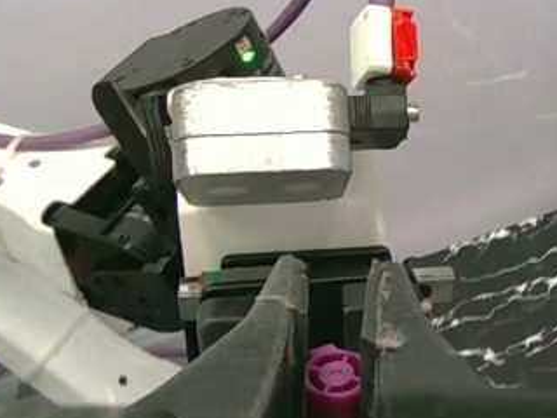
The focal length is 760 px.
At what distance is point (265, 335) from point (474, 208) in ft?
2.314

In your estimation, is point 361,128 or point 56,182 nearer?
point 361,128

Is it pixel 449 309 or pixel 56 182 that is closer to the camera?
pixel 56 182

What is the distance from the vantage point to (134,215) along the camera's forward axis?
0.348m

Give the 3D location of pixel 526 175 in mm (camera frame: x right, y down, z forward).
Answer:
(258, -35, 756)

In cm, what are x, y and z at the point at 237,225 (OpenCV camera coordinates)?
(-1.0, 0.4, 20.8)

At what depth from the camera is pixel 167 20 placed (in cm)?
69.1

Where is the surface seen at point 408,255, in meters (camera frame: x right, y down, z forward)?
(0.141, 0.049, 0.800)

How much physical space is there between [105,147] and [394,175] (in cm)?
43.6

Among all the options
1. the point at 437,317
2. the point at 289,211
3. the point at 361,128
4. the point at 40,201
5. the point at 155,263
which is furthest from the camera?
the point at 437,317

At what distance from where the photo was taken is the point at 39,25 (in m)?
0.700

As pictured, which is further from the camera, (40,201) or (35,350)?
(35,350)

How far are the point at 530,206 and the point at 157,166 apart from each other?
55.9 centimetres

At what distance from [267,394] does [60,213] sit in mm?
286

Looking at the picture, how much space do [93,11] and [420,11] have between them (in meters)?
0.291

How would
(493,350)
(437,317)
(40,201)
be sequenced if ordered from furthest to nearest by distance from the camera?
(437,317) > (493,350) > (40,201)

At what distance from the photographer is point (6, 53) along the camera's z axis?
28.24 inches

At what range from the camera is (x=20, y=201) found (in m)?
0.366

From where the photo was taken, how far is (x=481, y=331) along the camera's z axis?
2.135 ft

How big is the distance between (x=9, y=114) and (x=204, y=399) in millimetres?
720

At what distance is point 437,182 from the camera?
767 millimetres

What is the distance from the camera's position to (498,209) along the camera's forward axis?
0.767 metres

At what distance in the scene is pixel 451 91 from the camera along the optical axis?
0.711 metres
